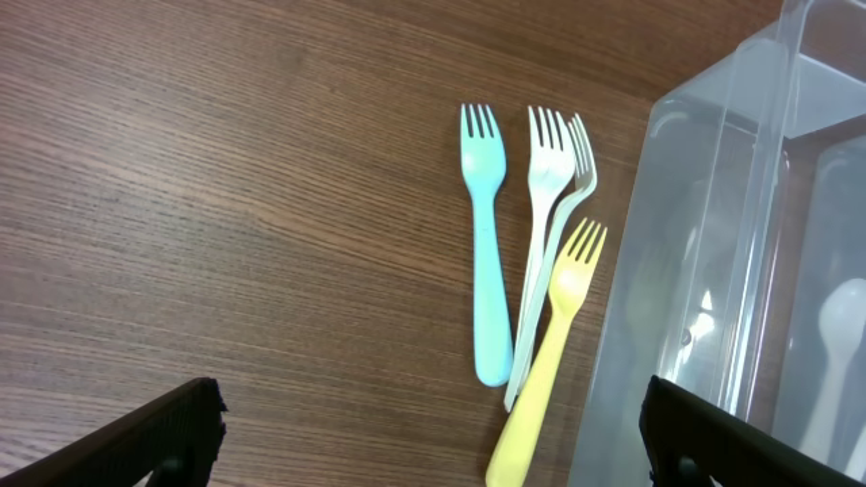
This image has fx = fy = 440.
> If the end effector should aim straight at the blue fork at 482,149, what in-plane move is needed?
2.7 cm right, 1.3 cm up
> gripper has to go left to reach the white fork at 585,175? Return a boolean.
False
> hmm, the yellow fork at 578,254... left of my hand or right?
Right
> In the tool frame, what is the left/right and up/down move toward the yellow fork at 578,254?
8.5 cm right, 4.6 cm down
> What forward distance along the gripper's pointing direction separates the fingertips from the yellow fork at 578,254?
15.8 cm
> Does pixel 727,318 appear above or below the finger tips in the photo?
Above
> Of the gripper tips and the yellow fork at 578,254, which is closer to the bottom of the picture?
The gripper tips
